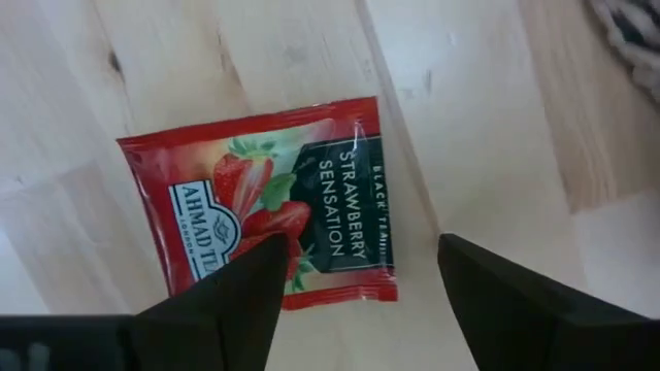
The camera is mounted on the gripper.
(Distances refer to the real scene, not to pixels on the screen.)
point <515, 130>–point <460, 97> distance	0.02 metres.
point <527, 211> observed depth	0.11 metres.
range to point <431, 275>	0.11 metres.
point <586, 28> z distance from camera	0.10 metres.
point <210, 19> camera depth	0.10 metres.
